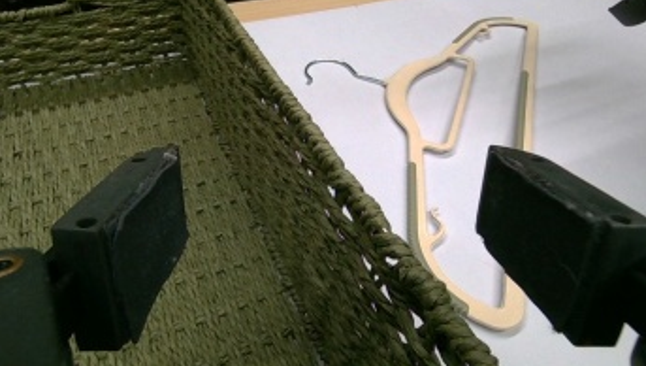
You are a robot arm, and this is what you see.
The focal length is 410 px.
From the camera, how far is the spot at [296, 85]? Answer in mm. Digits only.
383
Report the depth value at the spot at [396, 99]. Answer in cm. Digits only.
37.3
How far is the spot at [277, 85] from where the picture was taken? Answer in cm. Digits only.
17.0
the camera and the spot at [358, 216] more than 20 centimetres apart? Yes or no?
no
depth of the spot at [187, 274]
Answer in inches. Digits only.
9.2
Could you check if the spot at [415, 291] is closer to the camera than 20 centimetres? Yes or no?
yes
